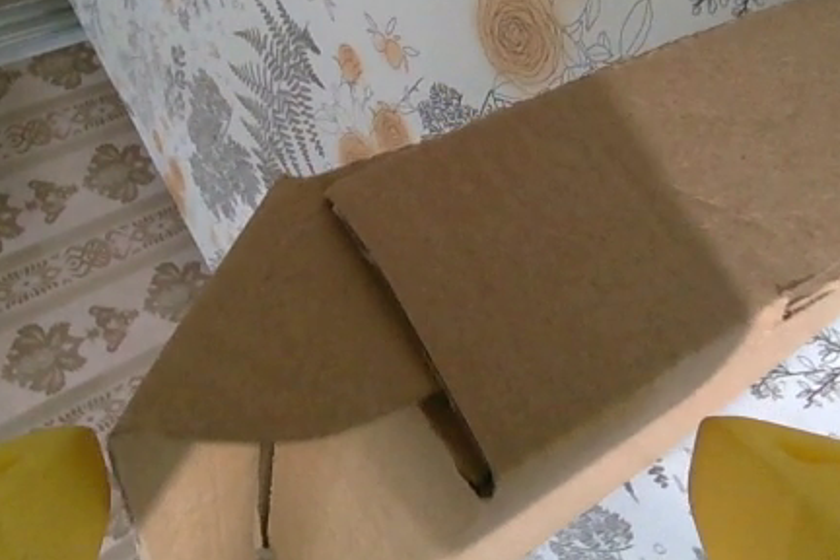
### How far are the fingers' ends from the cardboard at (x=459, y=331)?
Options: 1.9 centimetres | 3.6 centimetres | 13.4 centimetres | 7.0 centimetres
1.9 centimetres

